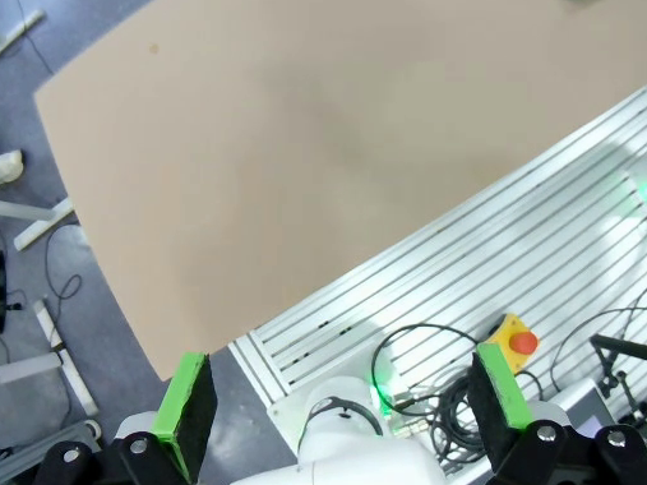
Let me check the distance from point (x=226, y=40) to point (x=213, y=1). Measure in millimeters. 88 millimetres
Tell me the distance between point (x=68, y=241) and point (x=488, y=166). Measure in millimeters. 1619 millimetres
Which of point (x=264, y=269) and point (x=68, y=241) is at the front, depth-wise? point (x=264, y=269)
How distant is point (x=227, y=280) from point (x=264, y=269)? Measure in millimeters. 60 millimetres
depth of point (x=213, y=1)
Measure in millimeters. 722 millimetres
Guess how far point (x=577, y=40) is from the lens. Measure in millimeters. 658 millimetres
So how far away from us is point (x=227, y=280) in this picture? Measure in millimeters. 693 millimetres
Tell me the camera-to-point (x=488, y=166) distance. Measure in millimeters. 664 millimetres
